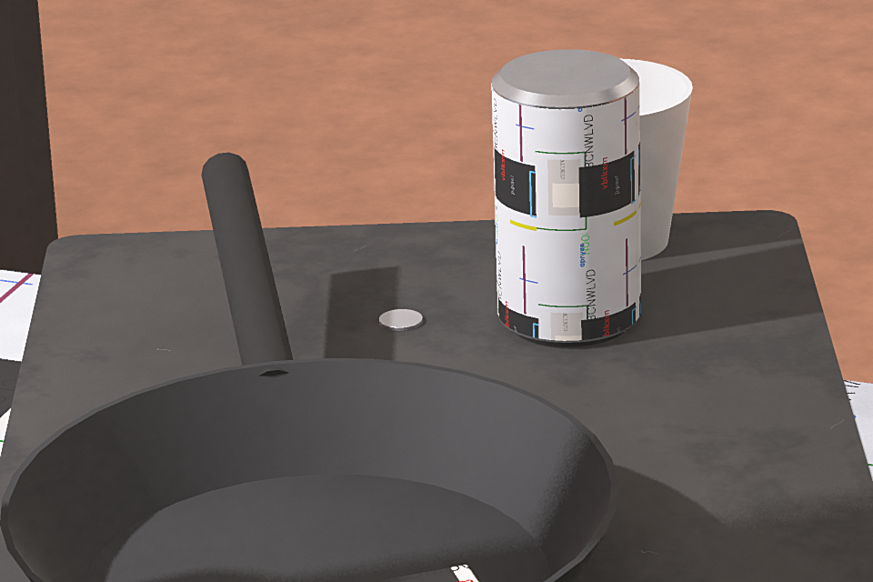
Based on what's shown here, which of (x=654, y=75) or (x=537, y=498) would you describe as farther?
(x=654, y=75)

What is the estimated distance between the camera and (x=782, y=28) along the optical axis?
4.23 meters

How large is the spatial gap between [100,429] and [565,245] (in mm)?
243

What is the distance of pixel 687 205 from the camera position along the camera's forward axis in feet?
12.22

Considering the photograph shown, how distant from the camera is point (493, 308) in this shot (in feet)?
5.09

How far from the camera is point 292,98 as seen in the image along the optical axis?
4065 mm

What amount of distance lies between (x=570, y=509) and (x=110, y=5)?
3149 mm

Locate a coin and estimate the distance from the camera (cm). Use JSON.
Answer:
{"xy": [400, 320], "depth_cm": 153.9}

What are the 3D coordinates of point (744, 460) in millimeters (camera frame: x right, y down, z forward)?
(130, 71, 1405)

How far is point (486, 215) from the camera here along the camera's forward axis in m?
3.72

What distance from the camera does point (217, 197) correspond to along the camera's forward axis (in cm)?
151.1

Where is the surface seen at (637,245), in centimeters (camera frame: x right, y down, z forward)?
(9.1, -2.0, 151.0)

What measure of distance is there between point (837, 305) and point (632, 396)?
6.667 feet

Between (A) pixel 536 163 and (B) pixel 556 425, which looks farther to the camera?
(A) pixel 536 163

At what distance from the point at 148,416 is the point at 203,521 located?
0.168 feet

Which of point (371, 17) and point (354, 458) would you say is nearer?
point (354, 458)

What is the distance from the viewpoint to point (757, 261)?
5.223 ft

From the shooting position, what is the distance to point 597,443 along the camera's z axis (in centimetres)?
132.5
